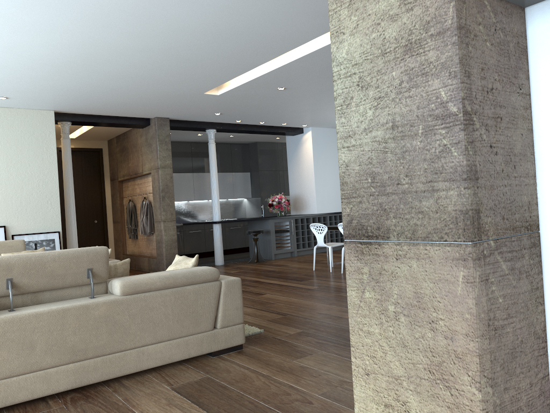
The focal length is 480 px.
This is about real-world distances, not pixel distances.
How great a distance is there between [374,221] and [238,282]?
2.41 meters

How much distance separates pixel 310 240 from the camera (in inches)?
445

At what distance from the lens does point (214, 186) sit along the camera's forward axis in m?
10.2

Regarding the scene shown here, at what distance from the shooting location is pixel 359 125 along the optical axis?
1.65 metres

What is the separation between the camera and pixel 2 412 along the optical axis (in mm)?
2916

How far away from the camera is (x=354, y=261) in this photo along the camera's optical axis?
1.70 m

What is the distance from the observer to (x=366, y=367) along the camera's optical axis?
5.51ft

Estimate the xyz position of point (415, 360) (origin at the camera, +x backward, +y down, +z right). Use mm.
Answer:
(-1508, 487, 445)

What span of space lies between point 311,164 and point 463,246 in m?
10.1

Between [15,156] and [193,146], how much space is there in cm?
529

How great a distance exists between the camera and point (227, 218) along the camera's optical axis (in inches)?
509

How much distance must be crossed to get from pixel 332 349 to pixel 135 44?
12.3 ft

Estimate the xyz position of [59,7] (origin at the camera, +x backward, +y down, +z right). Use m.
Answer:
(-4.14, -1.73, -1.87)

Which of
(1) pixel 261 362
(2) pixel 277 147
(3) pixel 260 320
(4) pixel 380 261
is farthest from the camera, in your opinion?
(2) pixel 277 147

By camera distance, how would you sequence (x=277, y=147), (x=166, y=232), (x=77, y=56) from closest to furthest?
(x=77, y=56) < (x=166, y=232) < (x=277, y=147)

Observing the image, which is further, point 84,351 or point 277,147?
point 277,147

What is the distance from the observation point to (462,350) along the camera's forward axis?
4.51 ft

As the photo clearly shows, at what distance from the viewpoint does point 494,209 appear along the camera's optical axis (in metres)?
1.41

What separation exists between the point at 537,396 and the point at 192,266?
306 centimetres

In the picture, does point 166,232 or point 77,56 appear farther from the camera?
point 166,232

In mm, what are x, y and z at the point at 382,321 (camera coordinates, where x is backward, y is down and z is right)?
(-1610, 390, 362)

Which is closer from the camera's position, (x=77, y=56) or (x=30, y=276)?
(x=30, y=276)

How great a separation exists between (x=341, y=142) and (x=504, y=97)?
540 millimetres
